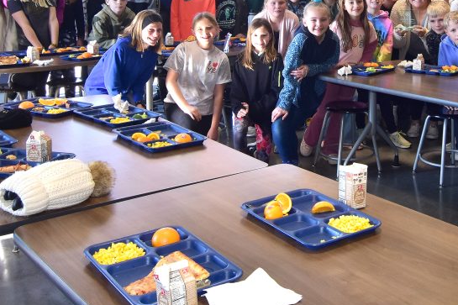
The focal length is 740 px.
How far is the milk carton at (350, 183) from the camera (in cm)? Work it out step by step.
Opposite edges: (354, 162), (354, 209)
Actual span ≈ 14.4 cm
Apparent span = 209 − 162 = 47 px
Distance = focal length × actual span ÷ apparent span = 740 × 14.4 ÷ 47 = 226.7 cm
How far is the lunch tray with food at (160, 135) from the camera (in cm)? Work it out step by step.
Opposite edges: (115, 130), (206, 139)
Actual span ≈ 37.9 cm
Apparent span = √((206 − 115)² + (139 − 130)²) = 91 px
Distance = focal length × actual span ÷ apparent span = 740 × 37.9 ÷ 91 = 308.2 cm
